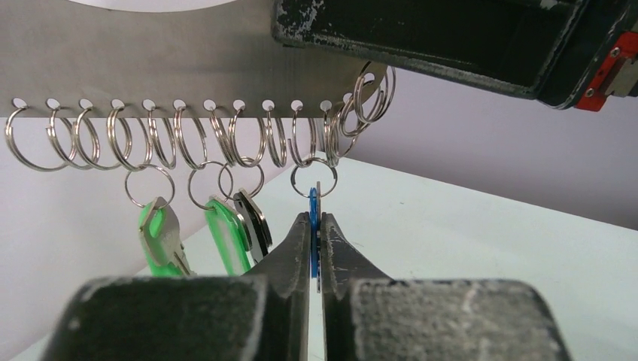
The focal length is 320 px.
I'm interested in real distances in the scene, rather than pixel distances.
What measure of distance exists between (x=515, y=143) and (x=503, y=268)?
10.15 inches

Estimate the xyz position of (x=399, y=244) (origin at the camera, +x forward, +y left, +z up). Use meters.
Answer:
(0.558, -0.136, -0.110)

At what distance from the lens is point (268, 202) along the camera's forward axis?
731 mm

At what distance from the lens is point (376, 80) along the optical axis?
10.7cm

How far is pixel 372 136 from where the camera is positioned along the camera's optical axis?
2.722ft

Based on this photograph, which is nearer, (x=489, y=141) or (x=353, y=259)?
(x=353, y=259)

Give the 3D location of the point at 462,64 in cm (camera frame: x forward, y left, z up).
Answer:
(9.7, -4.2, 3.5)

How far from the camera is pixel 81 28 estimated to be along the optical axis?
9.8 cm

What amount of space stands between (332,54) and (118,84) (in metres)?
0.071

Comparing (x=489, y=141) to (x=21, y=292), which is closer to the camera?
(x=21, y=292)

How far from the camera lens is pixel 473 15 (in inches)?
3.55

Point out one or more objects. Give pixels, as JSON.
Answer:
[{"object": "blue key", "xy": [314, 204]}, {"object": "keyring", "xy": [153, 230]}]

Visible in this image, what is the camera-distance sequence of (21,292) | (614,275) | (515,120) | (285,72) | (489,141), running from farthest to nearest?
(489,141) > (515,120) > (21,292) > (614,275) > (285,72)

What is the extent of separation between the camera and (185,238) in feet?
2.200

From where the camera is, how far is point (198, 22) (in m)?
0.097

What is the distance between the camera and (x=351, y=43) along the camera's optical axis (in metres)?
0.095

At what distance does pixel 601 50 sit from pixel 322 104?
0.076 metres

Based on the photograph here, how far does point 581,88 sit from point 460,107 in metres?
0.617
